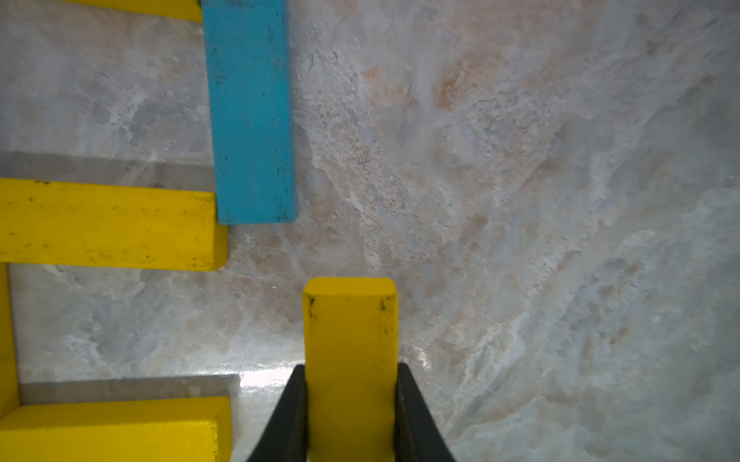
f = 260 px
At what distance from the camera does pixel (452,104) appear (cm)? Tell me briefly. The distance between the lens and pixel (452,104) is 12.0 centimeters.
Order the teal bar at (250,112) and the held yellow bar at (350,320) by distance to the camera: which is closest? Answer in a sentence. Comparing the teal bar at (250,112) and the held yellow bar at (350,320), the smaller distance from the camera belongs to the held yellow bar.
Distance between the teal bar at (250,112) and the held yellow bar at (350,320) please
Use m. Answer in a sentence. Measured in 3D, the distance from the teal bar at (250,112) to the held yellow bar at (350,320) is 0.080 meters.
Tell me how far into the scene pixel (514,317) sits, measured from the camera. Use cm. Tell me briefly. Measured from the camera, pixel (514,317) is 13.2 centimeters away.
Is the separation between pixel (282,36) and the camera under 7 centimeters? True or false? False
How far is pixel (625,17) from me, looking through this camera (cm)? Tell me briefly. Pixel (625,17) lies at roughly 12.2 centimeters from the camera.
